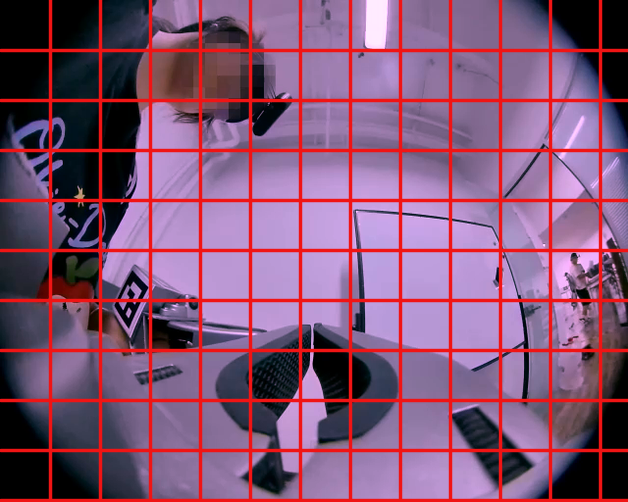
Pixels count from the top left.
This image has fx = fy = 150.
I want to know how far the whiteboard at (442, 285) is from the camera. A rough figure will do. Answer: ~564 mm
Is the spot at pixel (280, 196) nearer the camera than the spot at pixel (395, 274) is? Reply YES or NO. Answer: NO
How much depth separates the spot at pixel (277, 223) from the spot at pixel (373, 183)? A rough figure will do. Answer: ~231 mm
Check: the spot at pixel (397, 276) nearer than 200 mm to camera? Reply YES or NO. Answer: NO
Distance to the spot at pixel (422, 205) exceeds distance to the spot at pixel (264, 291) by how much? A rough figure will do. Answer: ~340 mm
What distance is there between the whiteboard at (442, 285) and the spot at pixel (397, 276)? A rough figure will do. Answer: ~239 mm
